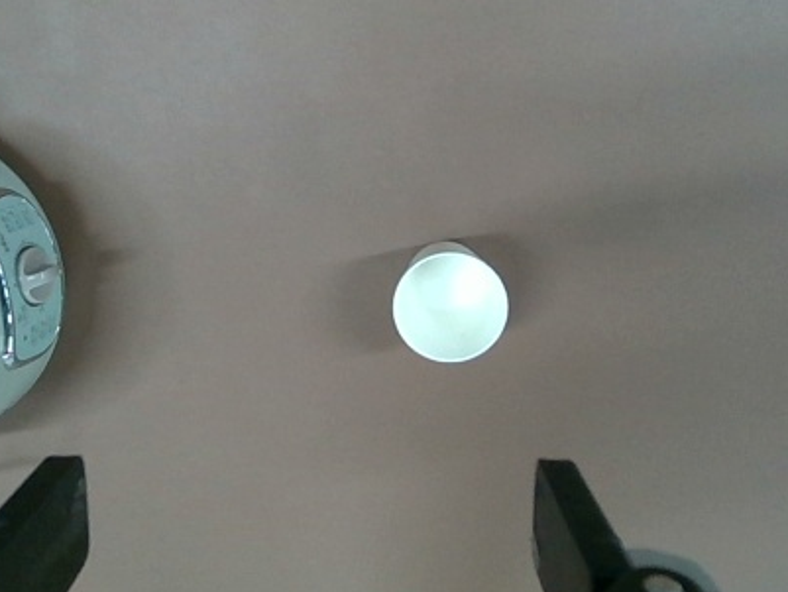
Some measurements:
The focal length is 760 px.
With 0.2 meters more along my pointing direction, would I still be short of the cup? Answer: yes
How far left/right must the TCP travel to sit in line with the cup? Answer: right: 0.07 meters
